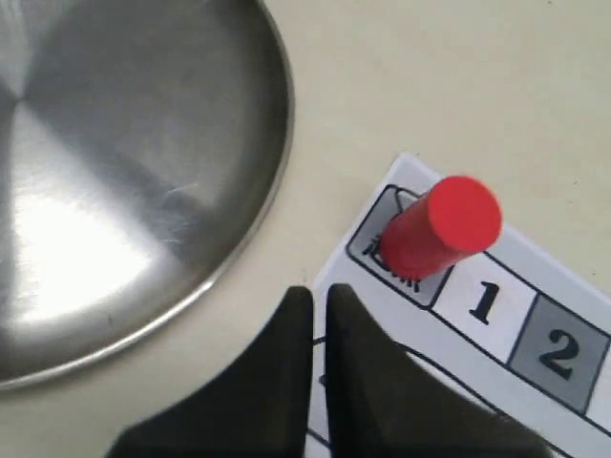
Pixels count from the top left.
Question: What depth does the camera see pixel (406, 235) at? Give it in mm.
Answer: 215

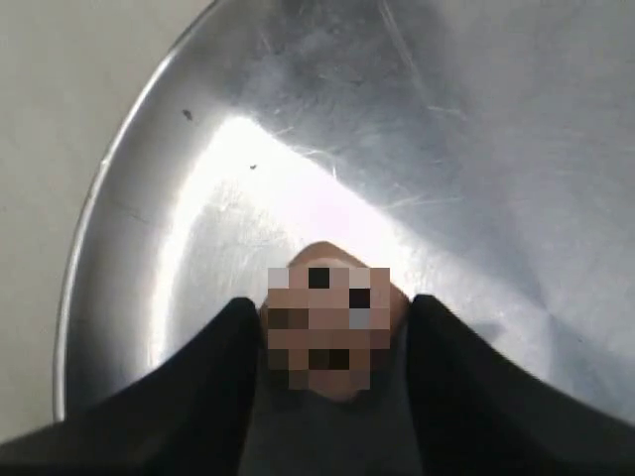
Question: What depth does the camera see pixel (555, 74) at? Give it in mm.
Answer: 149

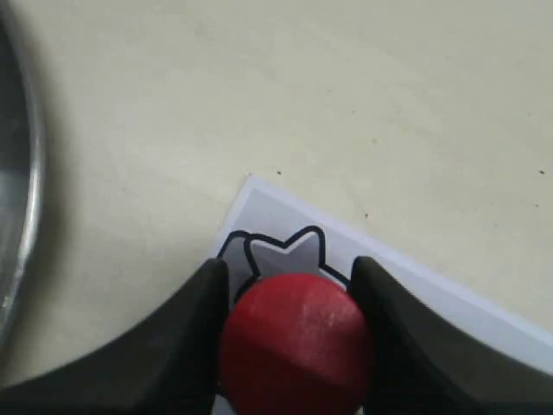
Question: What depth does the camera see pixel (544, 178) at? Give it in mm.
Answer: 166

